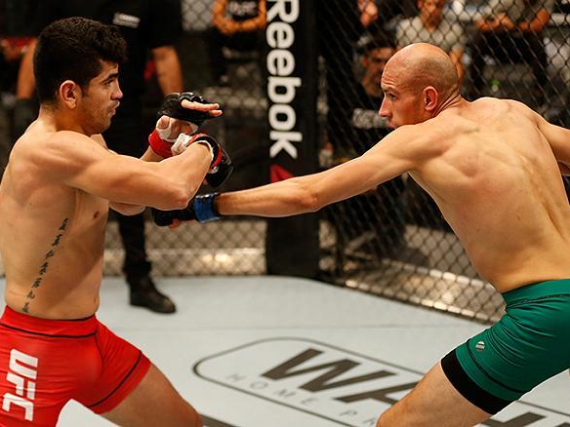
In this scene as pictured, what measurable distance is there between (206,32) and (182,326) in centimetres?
145

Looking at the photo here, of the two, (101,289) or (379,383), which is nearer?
(379,383)

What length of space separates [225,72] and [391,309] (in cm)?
140

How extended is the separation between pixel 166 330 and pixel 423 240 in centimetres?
126

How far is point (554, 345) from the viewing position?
7.50 ft

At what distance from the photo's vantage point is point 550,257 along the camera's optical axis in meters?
2.33

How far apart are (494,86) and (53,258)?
230cm

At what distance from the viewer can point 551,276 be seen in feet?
7.61

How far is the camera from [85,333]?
2.42 m

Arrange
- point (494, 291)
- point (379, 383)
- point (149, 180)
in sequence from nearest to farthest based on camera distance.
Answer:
point (149, 180) < point (379, 383) < point (494, 291)

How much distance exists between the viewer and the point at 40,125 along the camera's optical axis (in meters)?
2.31

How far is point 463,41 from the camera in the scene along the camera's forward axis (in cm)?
424

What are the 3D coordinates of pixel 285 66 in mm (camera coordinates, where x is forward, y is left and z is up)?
(4598, -2, 653)

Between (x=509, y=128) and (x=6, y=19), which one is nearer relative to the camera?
(x=509, y=128)

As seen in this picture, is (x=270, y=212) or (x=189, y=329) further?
(x=189, y=329)

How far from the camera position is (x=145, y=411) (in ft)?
8.24

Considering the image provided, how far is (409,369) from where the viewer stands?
3.73m

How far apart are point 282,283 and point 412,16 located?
137cm

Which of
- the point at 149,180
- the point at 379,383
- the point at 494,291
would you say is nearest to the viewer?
the point at 149,180

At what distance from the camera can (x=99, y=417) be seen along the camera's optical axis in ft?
11.1

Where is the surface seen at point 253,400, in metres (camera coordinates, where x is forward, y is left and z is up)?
(3.50, 0.11, -0.63)

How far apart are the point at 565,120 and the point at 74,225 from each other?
223 cm

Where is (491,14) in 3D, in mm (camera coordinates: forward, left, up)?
(4021, -805, 778)
